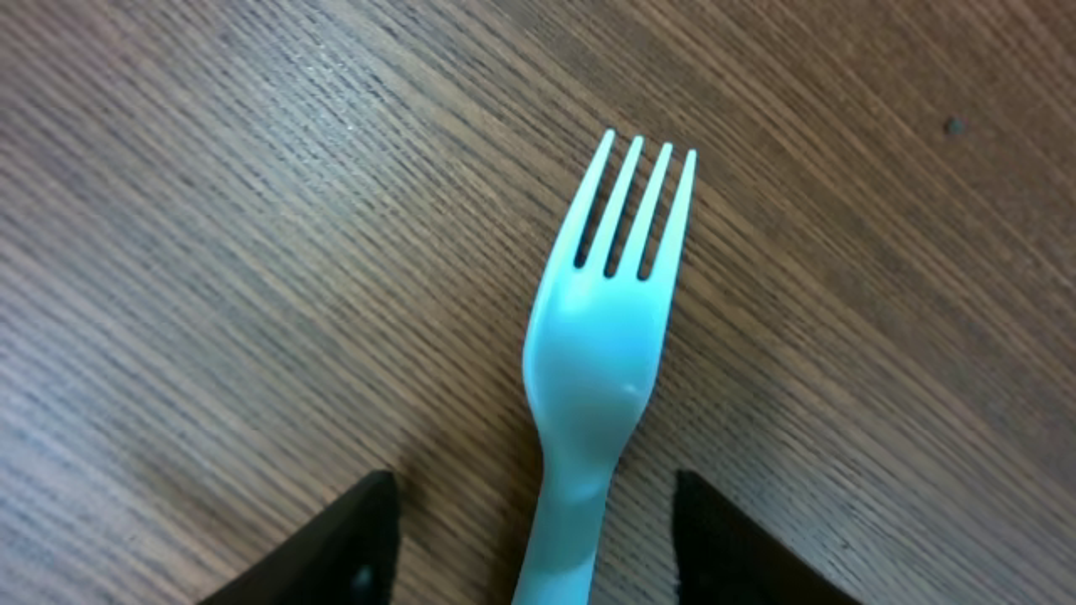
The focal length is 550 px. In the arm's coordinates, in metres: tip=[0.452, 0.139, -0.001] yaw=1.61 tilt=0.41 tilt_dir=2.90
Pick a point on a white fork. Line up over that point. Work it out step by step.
White fork: pixel (599, 316)
Going straight down, the gripper lands at: (528, 475)
Error right in the image ≈ 0.012 m
Error up in the image ≈ 0.032 m
Image right, in the arm's axes = (cos(yaw), sin(yaw)) = (cos(1.61), sin(1.61)) = (-0.039, 0.999)
Image up, in the arm's axes = (-sin(yaw), cos(yaw)) = (-0.999, -0.039)
Move = error right × image right + error up × image up = 0.012 × (-0.039, 0.999) + 0.032 × (-0.999, -0.039) = (-0.032, 0.011) m
Goal = tip + move = (0.452, 0.139) + (-0.032, 0.011) = (0.420, 0.150) m
Distance to move = √((-0.032)² + 0.011²) = 0.034 m
Lined up to begin with (within 0.02 m)? 0.034 ≥ 0.02, so no
